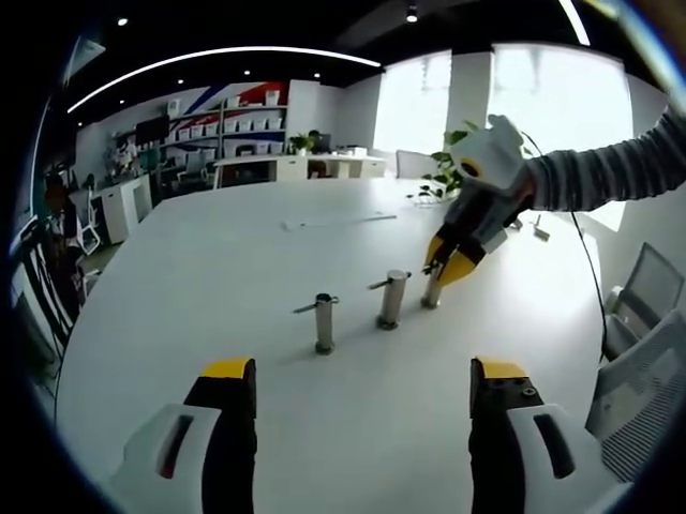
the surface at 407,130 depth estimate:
3.196m
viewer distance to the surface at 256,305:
0.247m
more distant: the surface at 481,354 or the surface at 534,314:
the surface at 534,314
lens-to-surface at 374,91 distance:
3.610m
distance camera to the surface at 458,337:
0.229m
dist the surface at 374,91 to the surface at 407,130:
1.410m
